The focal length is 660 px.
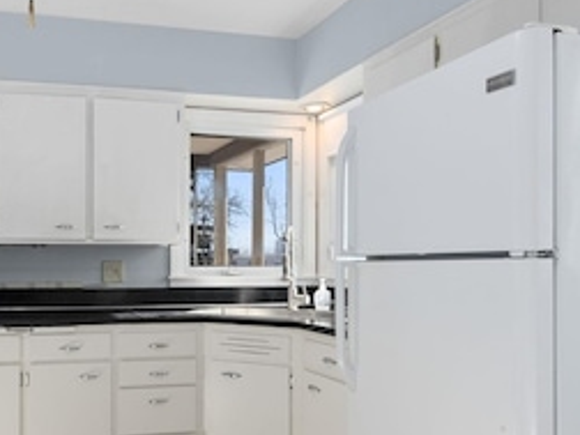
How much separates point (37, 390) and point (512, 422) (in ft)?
7.15

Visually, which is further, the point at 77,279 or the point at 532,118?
the point at 77,279

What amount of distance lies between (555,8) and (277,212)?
2.14m

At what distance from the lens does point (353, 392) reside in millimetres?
2201

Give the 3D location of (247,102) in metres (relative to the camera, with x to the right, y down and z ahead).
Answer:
(-0.29, -0.67, 4.02)

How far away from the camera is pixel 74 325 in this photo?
3029 mm

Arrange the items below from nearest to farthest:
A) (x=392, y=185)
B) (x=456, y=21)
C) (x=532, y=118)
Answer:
(x=532, y=118), (x=392, y=185), (x=456, y=21)

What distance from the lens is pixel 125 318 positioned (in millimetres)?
3183

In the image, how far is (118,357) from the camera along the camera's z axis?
3132mm

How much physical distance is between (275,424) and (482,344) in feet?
5.63

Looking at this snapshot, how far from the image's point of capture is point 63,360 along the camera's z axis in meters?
2.99

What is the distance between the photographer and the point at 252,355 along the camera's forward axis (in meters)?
3.24

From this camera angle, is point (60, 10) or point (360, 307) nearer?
point (360, 307)

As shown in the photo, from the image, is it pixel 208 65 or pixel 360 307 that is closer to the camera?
pixel 360 307

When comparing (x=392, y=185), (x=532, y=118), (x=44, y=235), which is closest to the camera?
(x=532, y=118)

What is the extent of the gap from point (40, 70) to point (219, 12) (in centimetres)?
101

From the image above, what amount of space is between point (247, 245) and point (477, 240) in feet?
8.25

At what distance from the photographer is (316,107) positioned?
13.8 feet

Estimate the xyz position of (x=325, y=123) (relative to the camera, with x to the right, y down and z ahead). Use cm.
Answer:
(17, -56, 425)

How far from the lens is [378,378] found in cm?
206

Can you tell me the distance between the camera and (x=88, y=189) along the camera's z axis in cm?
342

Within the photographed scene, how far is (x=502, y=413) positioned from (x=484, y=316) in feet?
0.73

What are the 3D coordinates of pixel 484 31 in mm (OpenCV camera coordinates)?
(650, -649, 2632)
